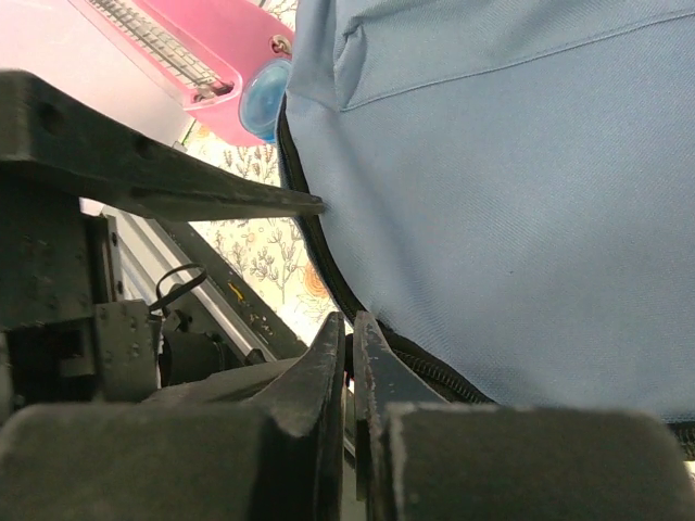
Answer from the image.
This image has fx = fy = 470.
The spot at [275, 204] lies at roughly 18.7 centimetres from the camera.
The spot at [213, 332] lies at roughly 43.4 centimetres from the camera.
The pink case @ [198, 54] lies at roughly 38.7 centimetres from the camera.
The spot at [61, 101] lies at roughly 12.3 centimetres from the camera.
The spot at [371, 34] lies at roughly 27.3 centimetres from the camera.
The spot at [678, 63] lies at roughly 19.4 centimetres from the camera.
